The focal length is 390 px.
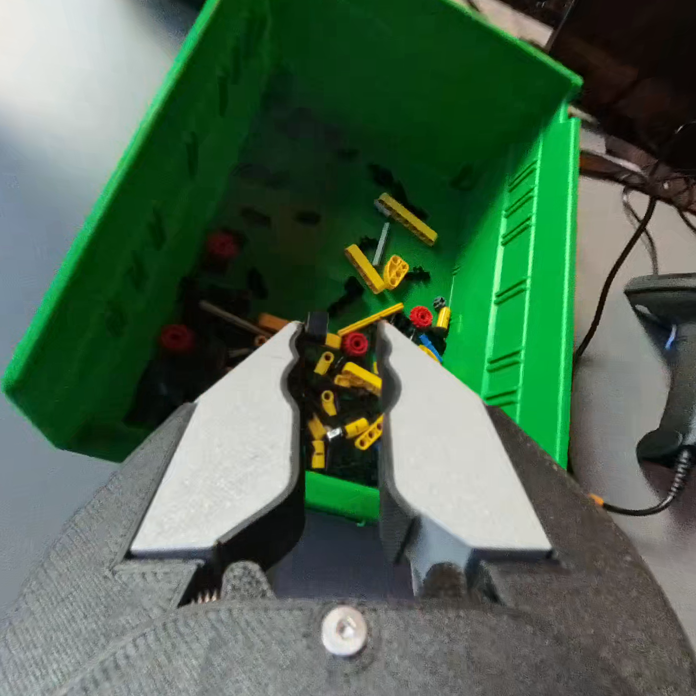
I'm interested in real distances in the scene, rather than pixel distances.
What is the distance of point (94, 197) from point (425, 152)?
0.242m

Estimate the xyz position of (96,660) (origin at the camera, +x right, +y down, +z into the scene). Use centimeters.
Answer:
(-3.1, 3.8, 4.5)

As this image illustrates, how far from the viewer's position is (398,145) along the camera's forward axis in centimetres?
32.0

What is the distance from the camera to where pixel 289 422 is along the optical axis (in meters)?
0.088

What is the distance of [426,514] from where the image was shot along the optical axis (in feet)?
0.221

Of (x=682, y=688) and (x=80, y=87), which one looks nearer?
(x=682, y=688)

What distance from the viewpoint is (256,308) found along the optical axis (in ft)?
0.816

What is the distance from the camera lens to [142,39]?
0.287 metres

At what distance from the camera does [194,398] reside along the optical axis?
0.699 ft

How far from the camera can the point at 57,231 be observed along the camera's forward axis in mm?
231

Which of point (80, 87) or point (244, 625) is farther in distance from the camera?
point (80, 87)

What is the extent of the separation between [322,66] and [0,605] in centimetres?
36.7

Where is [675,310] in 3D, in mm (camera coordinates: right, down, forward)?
(271, -30, 327)

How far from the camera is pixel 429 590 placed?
0.056 metres

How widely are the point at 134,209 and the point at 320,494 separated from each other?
148mm

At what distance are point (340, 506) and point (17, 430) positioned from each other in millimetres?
171

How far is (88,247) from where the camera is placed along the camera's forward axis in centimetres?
13.4

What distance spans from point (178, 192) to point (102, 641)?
19.3 centimetres

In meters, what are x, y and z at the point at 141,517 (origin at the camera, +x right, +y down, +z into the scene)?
(-0.036, 0.030, 0.066)

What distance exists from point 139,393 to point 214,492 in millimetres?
160
